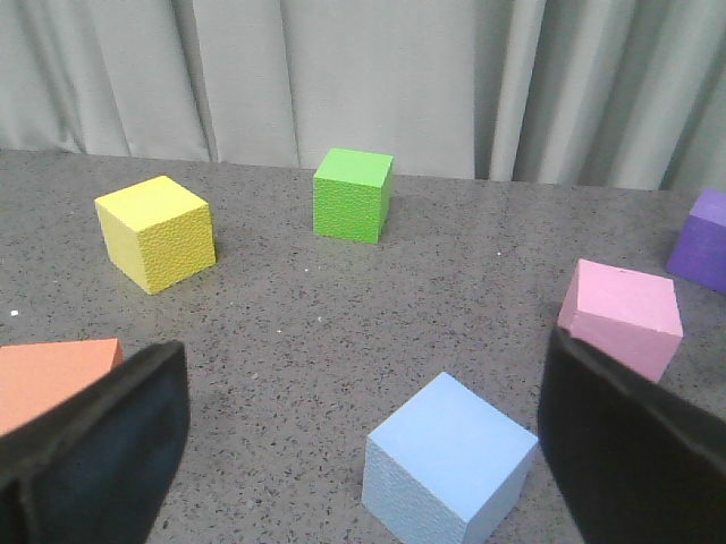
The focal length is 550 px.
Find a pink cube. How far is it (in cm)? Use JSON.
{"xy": [621, 311], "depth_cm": 35.5}
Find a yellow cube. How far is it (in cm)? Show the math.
Location: (154, 221)
Edges: (107, 251), (210, 216)
Apparent size = sqrt((210 - 107)^2 + (251 - 216)^2) = 109 px
True size: about 8.9 cm
Distance from the camera = focal length * true size / apparent size = 550 * 8.9 / 109 = 44.9 cm
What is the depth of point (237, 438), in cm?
33.4
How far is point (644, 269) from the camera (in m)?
0.495
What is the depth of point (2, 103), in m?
0.586
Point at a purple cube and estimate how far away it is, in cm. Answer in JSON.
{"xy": [697, 261], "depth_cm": 47.3}
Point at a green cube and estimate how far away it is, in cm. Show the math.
Location: (354, 180)
Edges: (345, 238), (357, 151)
Apparent size = sqrt((357 - 345)^2 + (238 - 151)^2) = 88 px
True size: about 8.1 cm
Distance from the camera = focal length * true size / apparent size = 550 * 8.1 / 88 = 50.6 cm
